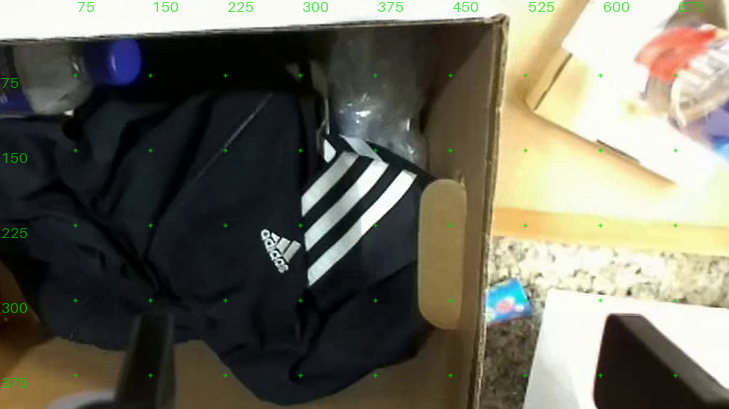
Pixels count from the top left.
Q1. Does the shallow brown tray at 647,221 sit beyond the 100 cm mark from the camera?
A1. No.

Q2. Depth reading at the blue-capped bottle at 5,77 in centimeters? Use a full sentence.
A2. From where the picture was taken, the blue-capped bottle at 5,77 is about 45.8 cm away.

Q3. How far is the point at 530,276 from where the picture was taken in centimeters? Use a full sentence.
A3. Measured from the camera, the point at 530,276 is 75.1 cm away.

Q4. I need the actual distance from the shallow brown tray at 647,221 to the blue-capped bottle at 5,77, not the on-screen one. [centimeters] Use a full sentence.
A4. The straight-line distance between the shallow brown tray at 647,221 and the blue-capped bottle at 5,77 is 54.6 cm.

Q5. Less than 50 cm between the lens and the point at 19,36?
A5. Yes.

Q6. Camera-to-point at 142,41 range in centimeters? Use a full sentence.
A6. The camera sees the point at 142,41 at a depth of 49.3 cm.

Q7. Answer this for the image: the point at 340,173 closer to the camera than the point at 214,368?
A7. Yes.

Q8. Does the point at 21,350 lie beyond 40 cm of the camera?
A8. Yes.

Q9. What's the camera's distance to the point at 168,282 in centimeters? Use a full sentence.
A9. In this image, the depth of the point at 168,282 is roughly 58.3 cm.

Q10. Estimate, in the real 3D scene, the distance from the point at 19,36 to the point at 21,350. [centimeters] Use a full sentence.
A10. The segment joining the point at 19,36 and the point at 21,350 has a length of 38.2 cm.

